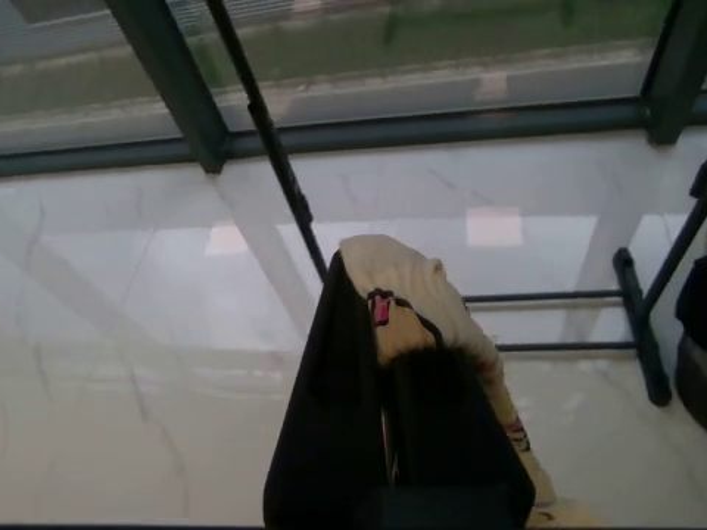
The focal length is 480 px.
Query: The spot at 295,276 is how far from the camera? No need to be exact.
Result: 1.4 m
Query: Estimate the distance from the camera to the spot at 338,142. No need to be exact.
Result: 1.7 m
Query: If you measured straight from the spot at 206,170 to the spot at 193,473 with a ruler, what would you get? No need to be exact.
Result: 1.1 m
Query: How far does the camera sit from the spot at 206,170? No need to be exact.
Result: 1.7 m
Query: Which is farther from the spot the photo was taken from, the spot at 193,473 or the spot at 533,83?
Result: the spot at 533,83
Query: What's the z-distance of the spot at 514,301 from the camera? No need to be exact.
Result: 1.3 m
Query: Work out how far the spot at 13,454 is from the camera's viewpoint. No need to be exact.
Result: 1.2 m
